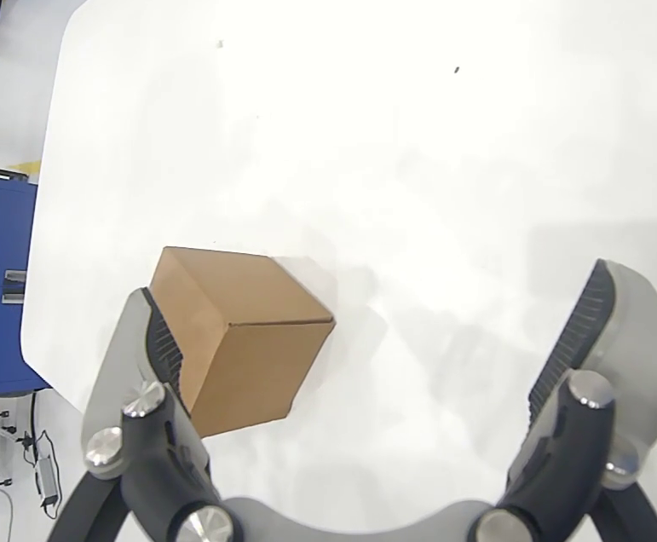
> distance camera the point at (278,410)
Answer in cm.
~27.5 centimetres
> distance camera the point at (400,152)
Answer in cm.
~23.9 centimetres
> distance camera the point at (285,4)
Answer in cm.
~32.1 centimetres
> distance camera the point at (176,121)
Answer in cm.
~41.9 centimetres
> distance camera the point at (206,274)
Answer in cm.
~23.9 centimetres
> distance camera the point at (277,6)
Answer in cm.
~32.7 centimetres
